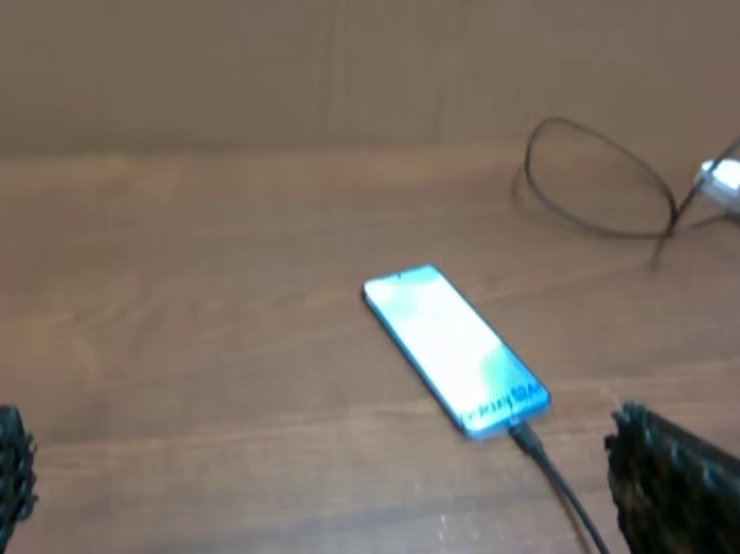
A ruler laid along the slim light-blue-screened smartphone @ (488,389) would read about 16cm.
